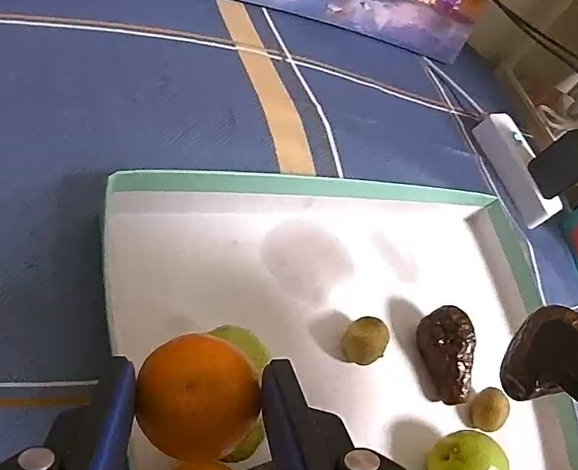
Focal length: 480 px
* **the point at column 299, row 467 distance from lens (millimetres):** 77
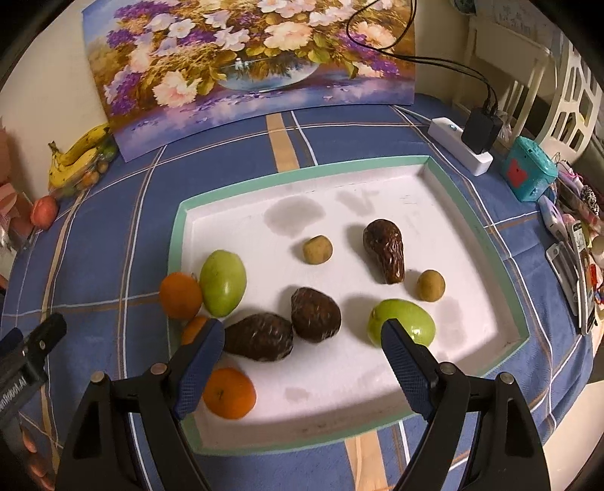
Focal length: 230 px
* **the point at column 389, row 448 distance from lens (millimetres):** 123
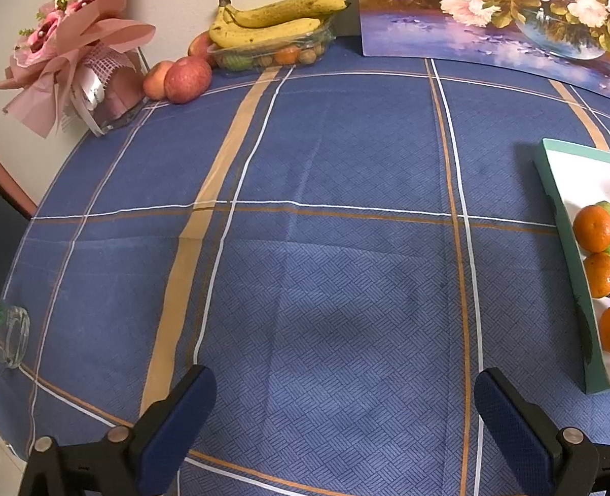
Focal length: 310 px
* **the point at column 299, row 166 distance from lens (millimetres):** 283
